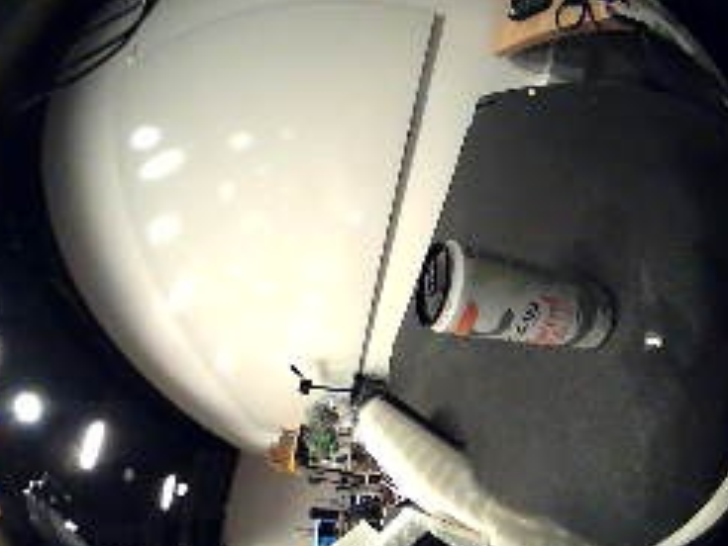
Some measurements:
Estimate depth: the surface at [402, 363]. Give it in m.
0.829 m
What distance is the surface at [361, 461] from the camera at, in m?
1.286 m
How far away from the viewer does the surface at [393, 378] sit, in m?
0.921 m
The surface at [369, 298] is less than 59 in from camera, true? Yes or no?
Yes
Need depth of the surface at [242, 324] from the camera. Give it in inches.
49.6 in
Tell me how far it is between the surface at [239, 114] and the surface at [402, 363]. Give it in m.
1.065 m
